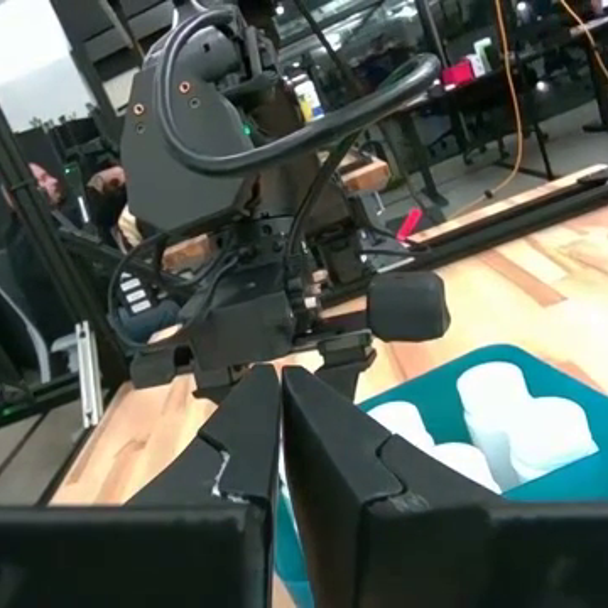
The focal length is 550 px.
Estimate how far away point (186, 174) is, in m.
0.242
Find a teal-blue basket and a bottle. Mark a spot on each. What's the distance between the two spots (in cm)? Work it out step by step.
Teal-blue basket: at (602, 478), depth ≈ 25.0 cm
Bottle: at (549, 433), depth ≈ 25.9 cm
Gap in the image plane ≈ 2.7 cm
Depth gap = 25.9 - 25.0 = 0.9 cm
Straight-line distance = sqrt(gap in the image plane^2 + depth gap^2) = sqrt(2.7^2 + 0.9^2) = 2.8 cm
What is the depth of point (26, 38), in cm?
388.7
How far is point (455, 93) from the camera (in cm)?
367.8
